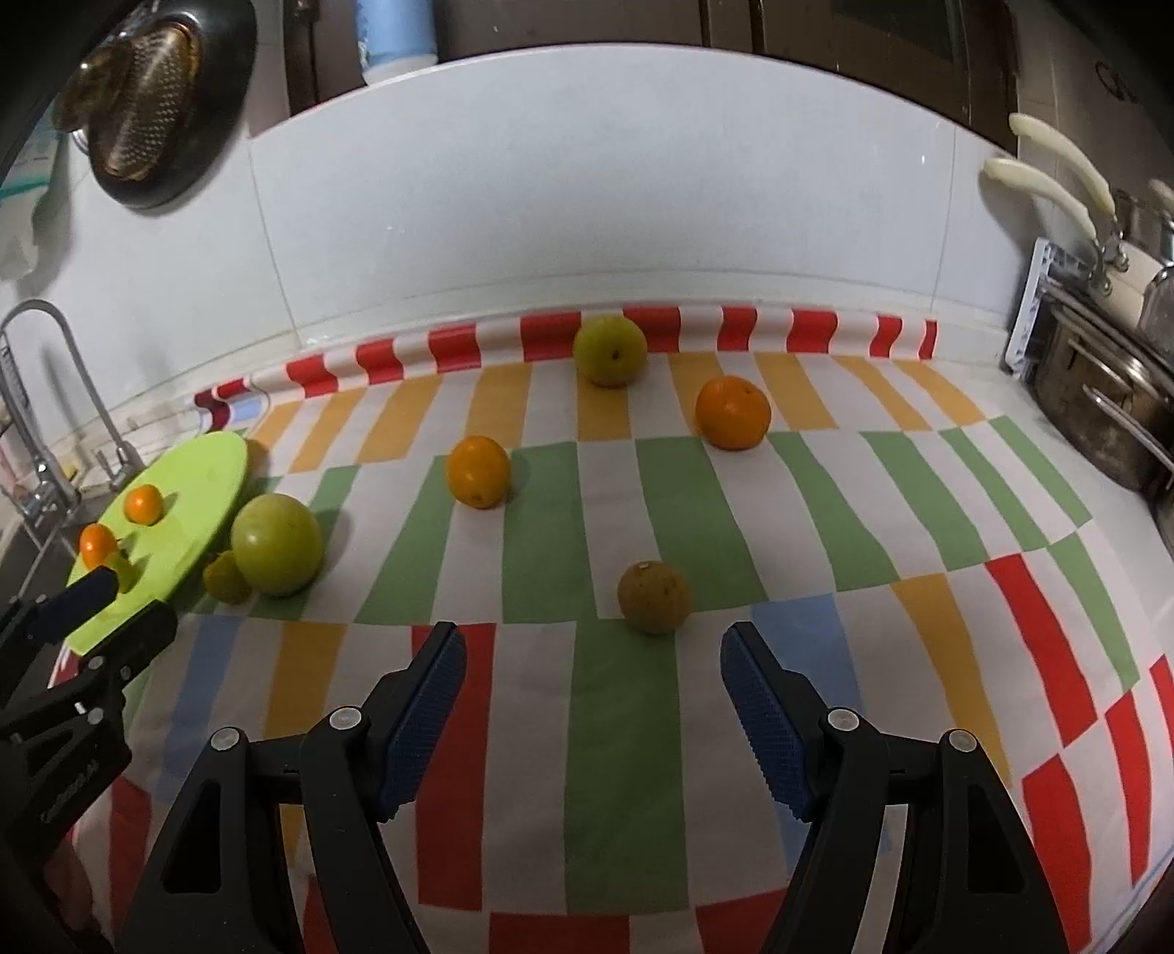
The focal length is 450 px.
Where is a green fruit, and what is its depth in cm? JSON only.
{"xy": [610, 351], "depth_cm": 27.4}
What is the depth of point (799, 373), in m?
0.307
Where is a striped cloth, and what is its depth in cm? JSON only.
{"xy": [632, 734], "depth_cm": 13.9}
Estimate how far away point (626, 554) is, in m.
0.196
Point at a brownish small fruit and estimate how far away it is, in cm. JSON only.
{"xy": [654, 596], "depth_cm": 15.5}
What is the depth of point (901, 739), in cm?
6.5
